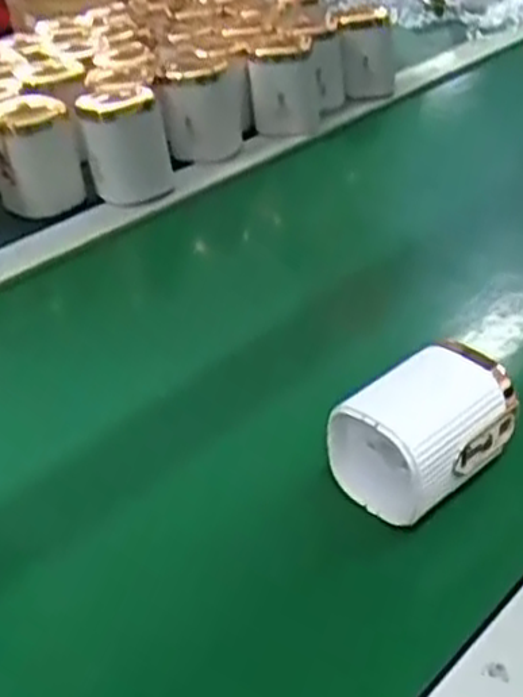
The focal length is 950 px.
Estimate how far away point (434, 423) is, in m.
0.409
